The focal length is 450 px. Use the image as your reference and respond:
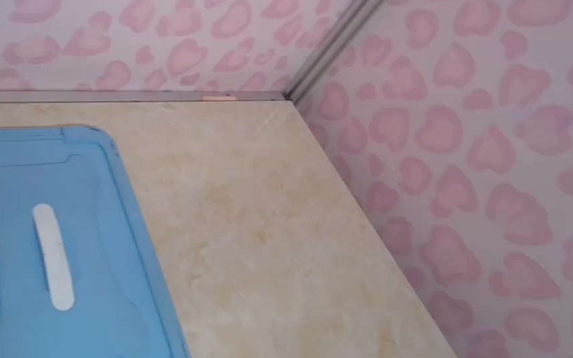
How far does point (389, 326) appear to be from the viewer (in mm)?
710

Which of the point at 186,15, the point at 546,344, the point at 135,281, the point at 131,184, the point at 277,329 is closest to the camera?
the point at 135,281

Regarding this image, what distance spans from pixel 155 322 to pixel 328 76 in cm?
59.5

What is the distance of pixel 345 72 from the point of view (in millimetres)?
893

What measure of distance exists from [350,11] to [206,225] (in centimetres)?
46.1

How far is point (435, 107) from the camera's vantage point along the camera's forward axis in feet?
2.624

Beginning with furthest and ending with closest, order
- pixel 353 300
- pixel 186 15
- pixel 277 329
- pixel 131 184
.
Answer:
pixel 353 300
pixel 186 15
pixel 277 329
pixel 131 184

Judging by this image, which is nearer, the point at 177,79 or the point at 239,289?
the point at 239,289

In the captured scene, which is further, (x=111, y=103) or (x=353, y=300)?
(x=353, y=300)

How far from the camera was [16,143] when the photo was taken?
469mm

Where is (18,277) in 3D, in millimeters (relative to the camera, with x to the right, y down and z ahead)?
(-262, 94, 397)

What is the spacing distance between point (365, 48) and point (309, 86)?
0.128m

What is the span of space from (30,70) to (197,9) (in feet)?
0.830

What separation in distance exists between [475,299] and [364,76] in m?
0.373

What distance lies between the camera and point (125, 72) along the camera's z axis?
2.110 feet

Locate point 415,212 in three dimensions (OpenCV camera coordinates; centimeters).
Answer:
(19.9, 4.9, 84.4)

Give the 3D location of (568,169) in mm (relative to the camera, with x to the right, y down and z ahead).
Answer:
(345, -18, 708)

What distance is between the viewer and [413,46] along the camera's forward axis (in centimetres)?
80.8

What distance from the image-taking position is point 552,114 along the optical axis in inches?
27.98

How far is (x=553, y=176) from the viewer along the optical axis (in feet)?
2.362

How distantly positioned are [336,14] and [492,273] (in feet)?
1.473

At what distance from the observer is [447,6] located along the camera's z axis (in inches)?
30.17

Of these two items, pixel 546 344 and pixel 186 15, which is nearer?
pixel 186 15
